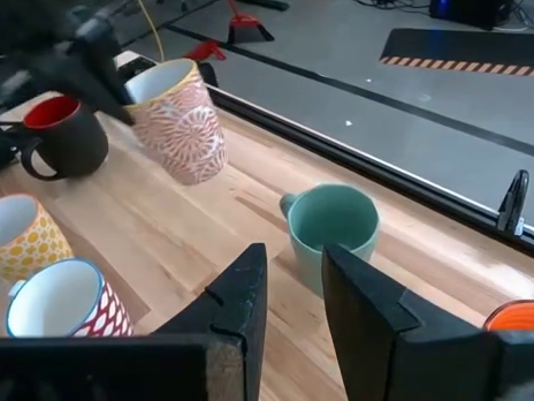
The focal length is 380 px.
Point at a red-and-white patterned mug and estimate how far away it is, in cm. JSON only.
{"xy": [65, 302], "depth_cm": 36.0}
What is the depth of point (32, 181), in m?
0.62
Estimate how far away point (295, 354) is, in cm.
37.5
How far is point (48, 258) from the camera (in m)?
0.43
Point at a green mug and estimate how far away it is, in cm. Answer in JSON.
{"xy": [330, 214], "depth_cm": 41.4}
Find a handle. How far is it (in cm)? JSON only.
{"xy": [31, 146], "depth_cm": 54.2}
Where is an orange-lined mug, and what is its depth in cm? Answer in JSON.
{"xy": [523, 315], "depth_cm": 27.6}
